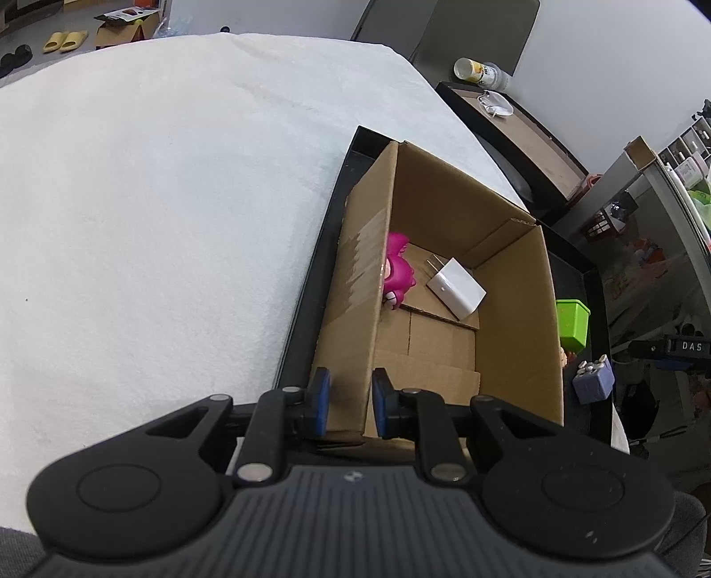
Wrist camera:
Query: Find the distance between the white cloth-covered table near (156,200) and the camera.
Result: 239 millimetres.
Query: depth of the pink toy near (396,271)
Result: 236 millimetres.
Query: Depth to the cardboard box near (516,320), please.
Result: 251 millimetres.
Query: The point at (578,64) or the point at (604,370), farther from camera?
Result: The point at (578,64).
